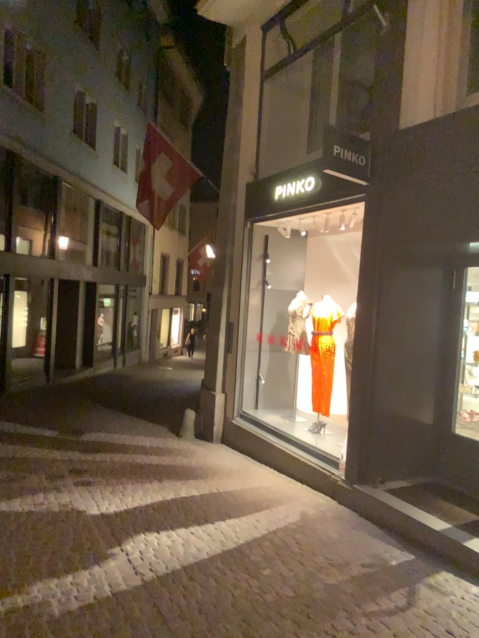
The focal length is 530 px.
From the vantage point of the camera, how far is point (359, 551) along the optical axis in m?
4.09

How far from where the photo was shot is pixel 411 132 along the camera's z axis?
467 cm

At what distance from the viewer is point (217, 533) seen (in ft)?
14.3

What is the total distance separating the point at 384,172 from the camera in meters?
4.94

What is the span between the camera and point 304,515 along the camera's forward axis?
4.77 metres

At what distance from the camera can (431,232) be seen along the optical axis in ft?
14.6

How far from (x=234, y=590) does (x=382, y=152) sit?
3889mm

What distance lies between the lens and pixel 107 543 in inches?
163

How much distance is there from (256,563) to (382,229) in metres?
3.07

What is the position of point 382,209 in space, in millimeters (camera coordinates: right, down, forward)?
(1332, -957, 4961)

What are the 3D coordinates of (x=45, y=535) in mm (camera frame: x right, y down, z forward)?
(-1537, 1778, 4230)

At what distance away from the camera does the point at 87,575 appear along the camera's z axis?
3.61m

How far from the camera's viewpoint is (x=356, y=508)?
4.94 meters

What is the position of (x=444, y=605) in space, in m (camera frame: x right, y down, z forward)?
(1.27, 1.82, 3.30)
